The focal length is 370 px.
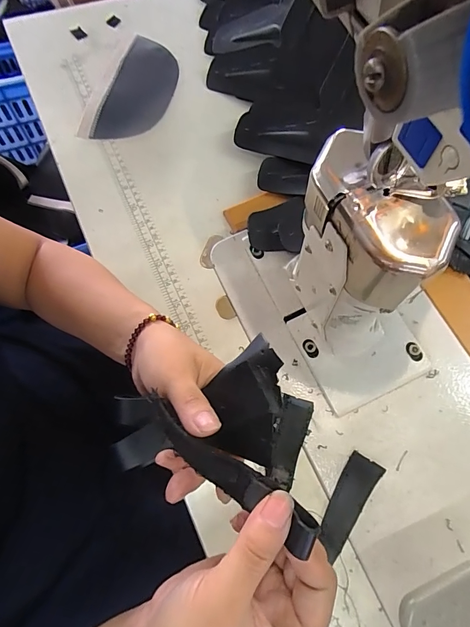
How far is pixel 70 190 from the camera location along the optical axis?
414 millimetres

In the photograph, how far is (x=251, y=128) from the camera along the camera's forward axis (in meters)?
0.429

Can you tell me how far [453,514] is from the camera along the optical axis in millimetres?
308

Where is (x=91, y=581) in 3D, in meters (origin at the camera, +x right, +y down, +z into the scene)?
(-0.148, 0.276, 0.383)

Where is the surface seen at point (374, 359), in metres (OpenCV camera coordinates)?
(0.129, 0.043, 0.345)

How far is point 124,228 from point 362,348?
274mm

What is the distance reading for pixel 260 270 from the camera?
38.3cm

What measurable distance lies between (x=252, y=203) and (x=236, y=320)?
0.443 feet

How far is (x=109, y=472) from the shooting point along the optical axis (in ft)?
1.298

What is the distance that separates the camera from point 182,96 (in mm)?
480

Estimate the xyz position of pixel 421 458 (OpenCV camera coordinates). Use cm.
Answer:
(16.2, 12.6, 32.4)

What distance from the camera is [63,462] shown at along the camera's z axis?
14.89 inches

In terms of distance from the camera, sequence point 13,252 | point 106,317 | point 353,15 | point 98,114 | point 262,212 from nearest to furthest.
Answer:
point 353,15 → point 106,317 → point 13,252 → point 262,212 → point 98,114

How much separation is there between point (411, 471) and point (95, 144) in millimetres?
477

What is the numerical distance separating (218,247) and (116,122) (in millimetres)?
215

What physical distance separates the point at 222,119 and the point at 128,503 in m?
0.463

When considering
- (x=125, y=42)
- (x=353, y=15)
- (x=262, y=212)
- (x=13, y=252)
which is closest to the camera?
(x=353, y=15)

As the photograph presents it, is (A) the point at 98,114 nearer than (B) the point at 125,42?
Yes

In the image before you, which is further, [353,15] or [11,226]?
[11,226]

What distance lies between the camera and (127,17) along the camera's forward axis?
0.518 m

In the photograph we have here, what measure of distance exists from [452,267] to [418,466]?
0.646 feet

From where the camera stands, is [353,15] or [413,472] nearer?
[353,15]

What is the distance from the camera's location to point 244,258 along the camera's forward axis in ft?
1.279
